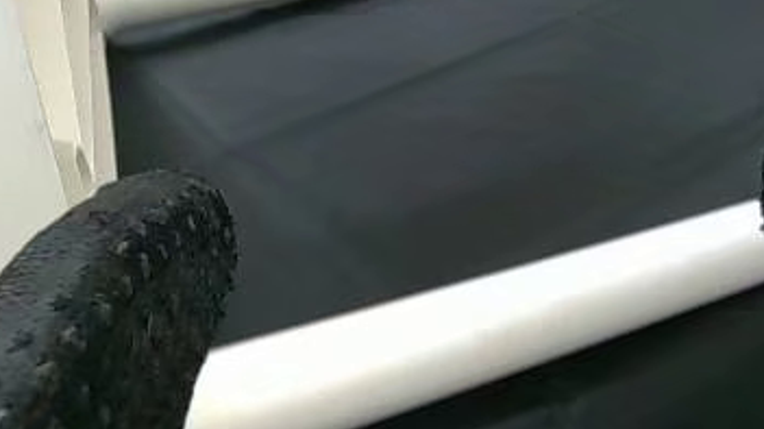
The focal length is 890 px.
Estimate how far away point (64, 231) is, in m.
0.08
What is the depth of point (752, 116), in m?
0.45
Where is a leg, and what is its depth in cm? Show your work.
Location: (501, 319)
Endpoints: (441, 290), (476, 387)
Size in the image = √((476 - 441)² + (387 - 290)²) = 103 px
Real size ≈ 3.2 cm
Depth = focal length × real size / size in the image = 890 × 3.2 / 103 = 27.7 cm
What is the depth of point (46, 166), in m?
0.21
